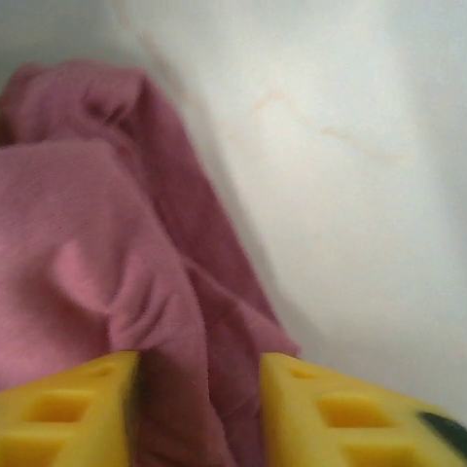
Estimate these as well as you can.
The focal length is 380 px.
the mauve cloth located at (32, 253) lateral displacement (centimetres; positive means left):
3.5
